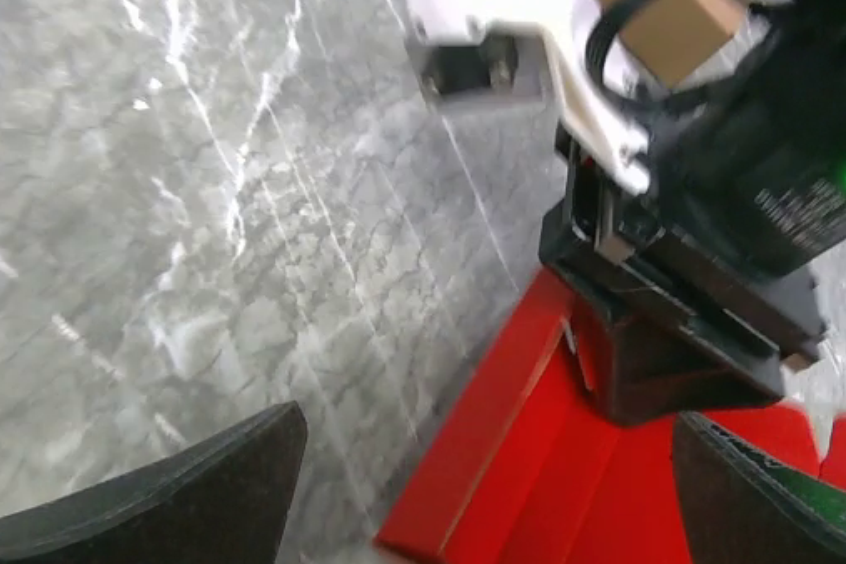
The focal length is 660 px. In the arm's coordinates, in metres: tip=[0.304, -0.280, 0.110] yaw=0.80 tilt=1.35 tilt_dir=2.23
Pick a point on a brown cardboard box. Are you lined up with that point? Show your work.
Brown cardboard box: pixel (688, 24)
Where the gripper would land if it went straight down: (341, 493)
Gap right in the picture ≈ 0.155 m
Gap up in the picture ≈ 0.281 m
Picture right, in the arm's axes = (cos(yaw), sin(yaw)) = (cos(0.80), sin(0.80)) = (0.697, 0.717)
Picture up, in the arm's axes = (-sin(yaw), cos(yaw)) = (-0.717, 0.697)
Move = gap right × picture right + gap up × picture up = 0.155 × (0.697, 0.717) + 0.281 × (-0.717, 0.697) = (-0.093, 0.307) m
Goal = tip + move = (0.304, -0.280) + (-0.093, 0.307) = (0.211, 0.027) m
Length of the move = √((-0.093)² + 0.307²) = 0.321 m
Lined up (within 0.02 m)? 0.321 ≥ 0.02, so no
